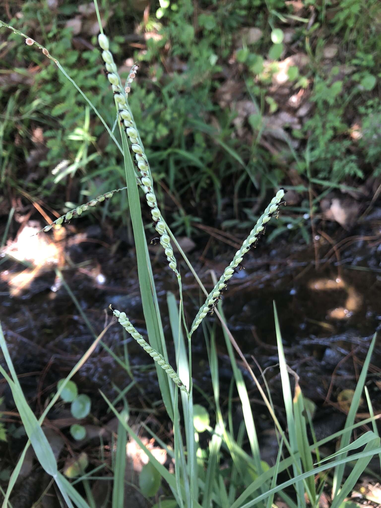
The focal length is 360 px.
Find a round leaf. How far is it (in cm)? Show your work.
Pixel: (149, 480)
Endpoints: (149, 462), (150, 496)
Apparent size = sqrt((150 - 149)^2 + (496 - 462)^2) = 34 px
Actual size: about 2.4 cm
Depth = focal length * actual size / apparent size = 360 * 2.4 / 34 = 25.4 cm
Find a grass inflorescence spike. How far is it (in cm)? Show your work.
Pixel: (136, 145)
Endpoints: (102, 34), (179, 278)
Apparent size = sqrt((179 - 102)^2 + (278 - 34)^2) = 256 px
Actual size: about 8.5 cm
Depth = focal length * actual size / apparent size = 360 * 8.5 / 256 = 12.0 cm
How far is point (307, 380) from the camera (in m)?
0.341
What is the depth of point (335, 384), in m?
0.338
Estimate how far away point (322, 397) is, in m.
0.330
